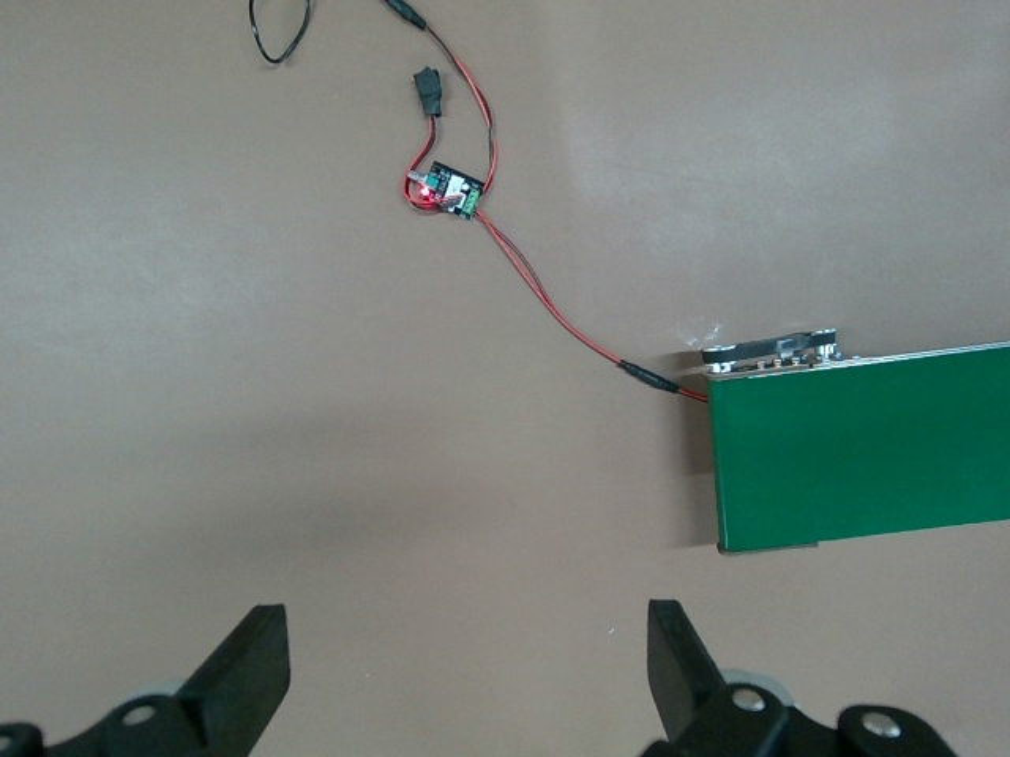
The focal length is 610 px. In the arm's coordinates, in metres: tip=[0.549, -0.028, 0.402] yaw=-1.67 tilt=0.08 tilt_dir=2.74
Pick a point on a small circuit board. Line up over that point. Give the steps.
Small circuit board: pixel (444, 190)
Where the gripper would land: (509, 381)
Offset right in the image ≈ -0.053 m
Offset up in the image ≈ 0.172 m
Image right, in the arm's axes = (cos(yaw), sin(yaw)) = (cos(-1.67), sin(-1.67)) = (-0.099, -0.995)
Image up, in the arm's axes = (-sin(yaw), cos(yaw)) = (0.995, -0.099)
Move = offset right × image right + offset up × image up = -0.053 × (-0.099, -0.995) + 0.172 × (0.995, -0.099) = (0.176, 0.036) m
Goal = tip + move = (0.549, -0.028) + (0.176, 0.036) = (0.725, 0.008) m
Length of the move = √(0.176² + 0.036²) = 0.180 m
Lined up before moving (within 0.02 m)? 0.180 ≥ 0.02, so no
